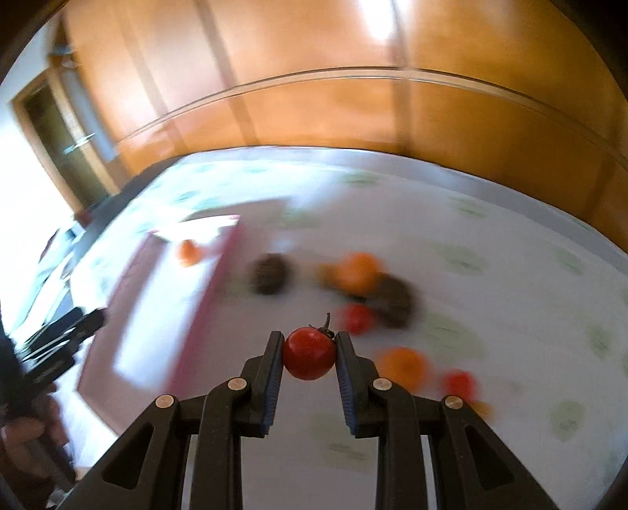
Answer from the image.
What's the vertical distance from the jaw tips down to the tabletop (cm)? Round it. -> I'd estimate 8cm.
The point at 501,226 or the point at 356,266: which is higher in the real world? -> It's the point at 356,266.
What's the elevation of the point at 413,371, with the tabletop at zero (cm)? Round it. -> It's 3cm up.
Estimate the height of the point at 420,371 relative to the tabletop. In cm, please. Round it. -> Its height is 3cm.
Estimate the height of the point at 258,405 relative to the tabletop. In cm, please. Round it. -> Its height is 12cm.
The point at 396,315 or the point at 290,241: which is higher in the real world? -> The point at 396,315 is higher.
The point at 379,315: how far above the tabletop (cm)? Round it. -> Its height is 2cm.
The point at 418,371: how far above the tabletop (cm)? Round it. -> It's 3cm up.
